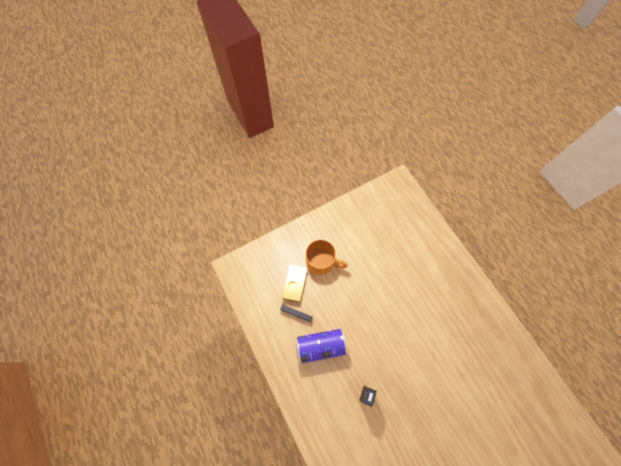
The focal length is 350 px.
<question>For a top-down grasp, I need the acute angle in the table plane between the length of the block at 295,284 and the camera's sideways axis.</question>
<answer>78 degrees</answer>
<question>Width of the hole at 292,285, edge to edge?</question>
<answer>2.4 cm</answer>
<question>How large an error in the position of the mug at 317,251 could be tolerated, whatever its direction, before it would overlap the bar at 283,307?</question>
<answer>11.3 cm</answer>
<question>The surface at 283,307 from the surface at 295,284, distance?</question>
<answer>6.8 cm</answer>
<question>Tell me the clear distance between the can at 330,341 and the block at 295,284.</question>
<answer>8.8 cm</answer>
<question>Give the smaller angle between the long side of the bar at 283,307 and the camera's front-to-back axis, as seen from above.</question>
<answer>68 degrees</answer>
